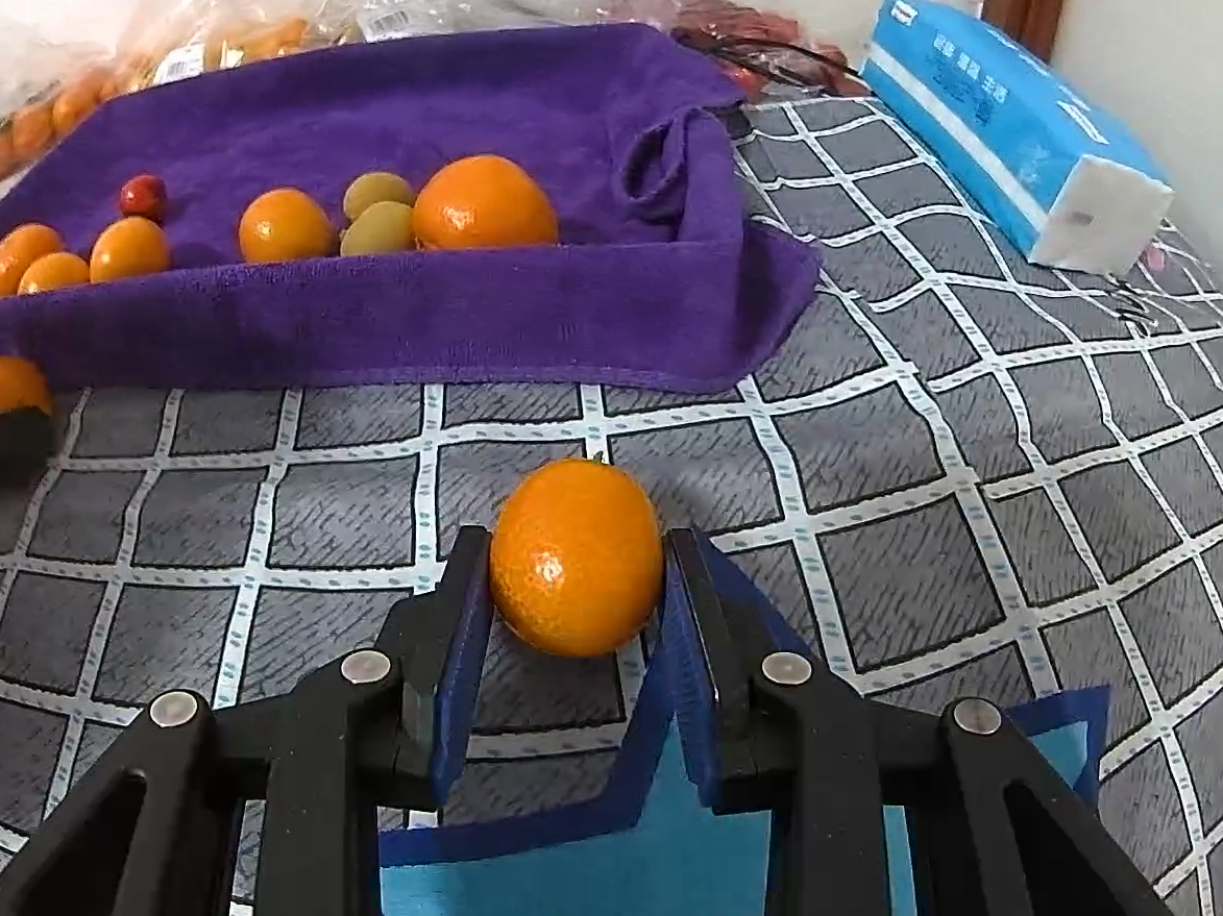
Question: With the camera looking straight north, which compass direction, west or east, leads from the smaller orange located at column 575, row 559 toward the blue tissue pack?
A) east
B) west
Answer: A)

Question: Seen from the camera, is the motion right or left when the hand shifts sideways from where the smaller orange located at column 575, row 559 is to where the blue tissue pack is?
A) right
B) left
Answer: A)

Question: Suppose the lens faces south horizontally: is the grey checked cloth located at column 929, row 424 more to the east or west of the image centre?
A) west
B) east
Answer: A)

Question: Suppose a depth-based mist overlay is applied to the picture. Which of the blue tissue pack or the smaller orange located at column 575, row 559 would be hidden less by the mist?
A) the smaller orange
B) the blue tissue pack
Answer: A)

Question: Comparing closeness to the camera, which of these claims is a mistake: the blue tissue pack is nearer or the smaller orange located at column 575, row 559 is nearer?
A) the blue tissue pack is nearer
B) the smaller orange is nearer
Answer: A)

